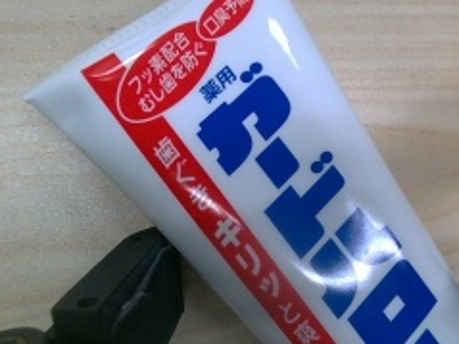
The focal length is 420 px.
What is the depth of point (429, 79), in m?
0.12
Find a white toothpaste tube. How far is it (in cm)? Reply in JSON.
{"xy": [198, 102], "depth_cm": 7.9}
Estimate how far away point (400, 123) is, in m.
0.12
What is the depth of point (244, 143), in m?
0.08
